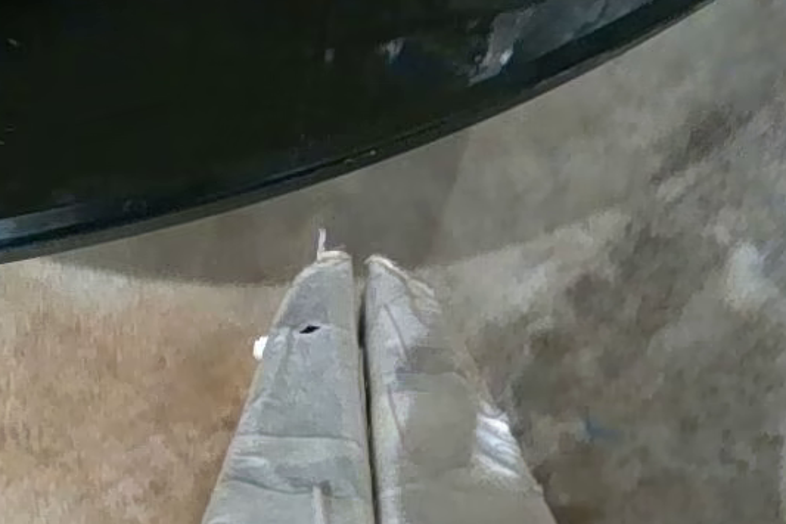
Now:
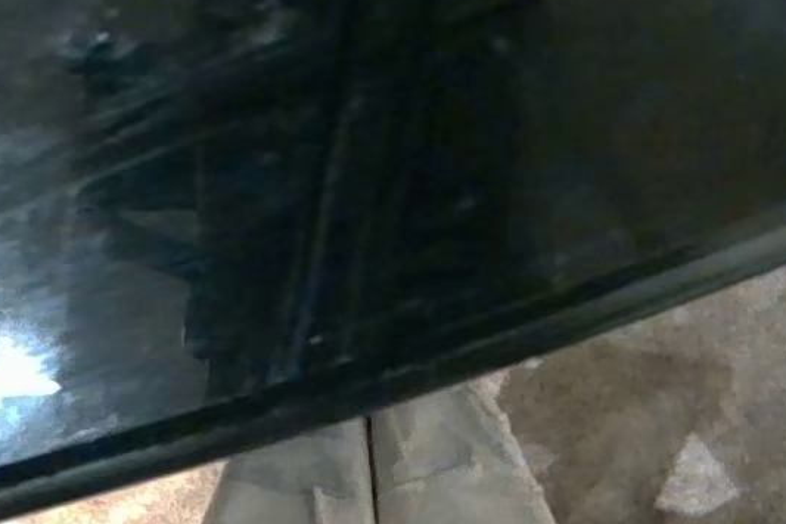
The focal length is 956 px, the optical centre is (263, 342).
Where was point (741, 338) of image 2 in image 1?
[613, 517]
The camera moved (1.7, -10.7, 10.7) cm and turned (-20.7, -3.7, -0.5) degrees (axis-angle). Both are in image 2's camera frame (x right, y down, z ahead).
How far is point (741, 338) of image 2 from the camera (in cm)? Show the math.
Match in image 1: (613, 517)
Lens distortion: small
With the camera's turn undone = (613, 517) rotated by (20.7, 3.7, 0.5) degrees = (685, 171)
Disparity in y = 171 − 338 = -167 px
Pixels from centre = 171 − 342 = -171 px
Depth = (focal length × move down − pixels from centre × move ahead) / disparity = (956 × (-10.7) − (-171) × 10.7) / (-167) = (-10229.2 − (-1829.7)) / (-167) = -8399.5 / (-167) = 50.3 cm
